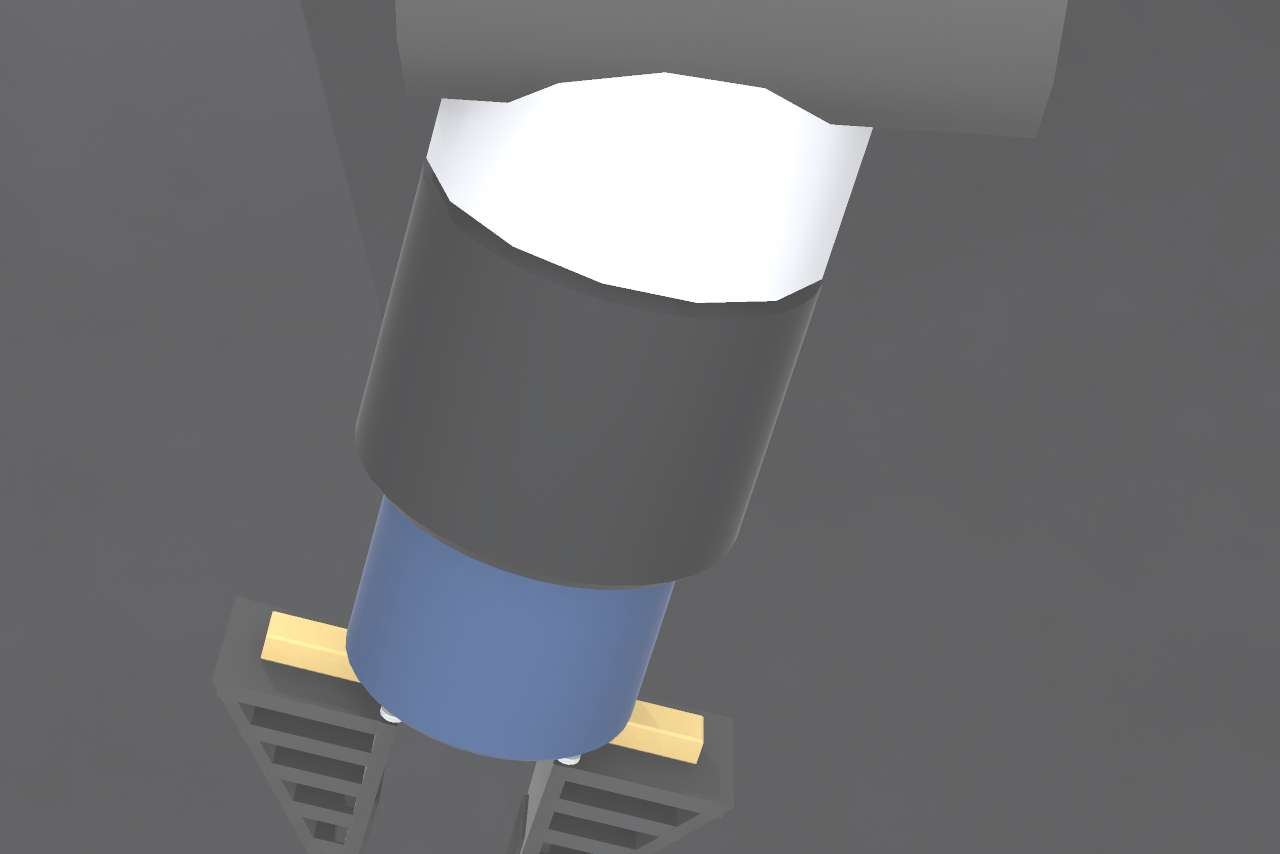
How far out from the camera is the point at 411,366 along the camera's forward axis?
0.507 metres

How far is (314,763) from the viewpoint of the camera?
0.562m

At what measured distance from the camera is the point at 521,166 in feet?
1.573

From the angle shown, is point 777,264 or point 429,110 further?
point 429,110

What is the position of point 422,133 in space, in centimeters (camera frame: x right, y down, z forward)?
(-7.2, -9.8, 95.6)

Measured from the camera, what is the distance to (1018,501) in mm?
890

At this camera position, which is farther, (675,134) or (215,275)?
(215,275)

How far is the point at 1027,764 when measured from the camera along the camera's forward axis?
0.846 meters

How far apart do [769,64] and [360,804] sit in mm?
185

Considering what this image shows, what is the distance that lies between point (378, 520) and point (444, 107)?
0.086 metres

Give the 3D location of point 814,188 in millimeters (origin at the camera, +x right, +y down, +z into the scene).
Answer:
(29, -40, 484)

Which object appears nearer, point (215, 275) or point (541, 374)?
point (541, 374)

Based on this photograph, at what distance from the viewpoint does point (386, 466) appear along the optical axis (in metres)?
0.516

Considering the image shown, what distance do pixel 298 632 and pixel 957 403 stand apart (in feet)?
1.283

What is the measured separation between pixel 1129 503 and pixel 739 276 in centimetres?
42.9

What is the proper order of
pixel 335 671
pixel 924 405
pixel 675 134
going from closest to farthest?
pixel 675 134 < pixel 335 671 < pixel 924 405

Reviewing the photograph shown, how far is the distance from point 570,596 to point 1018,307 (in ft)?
1.419

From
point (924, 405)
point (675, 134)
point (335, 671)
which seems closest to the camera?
point (675, 134)

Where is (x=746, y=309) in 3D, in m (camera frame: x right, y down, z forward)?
(0.018, -0.020, 0.492)

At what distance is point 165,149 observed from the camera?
3.121ft

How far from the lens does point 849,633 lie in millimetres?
867

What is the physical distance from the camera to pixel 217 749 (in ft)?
2.772

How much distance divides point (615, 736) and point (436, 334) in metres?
0.096
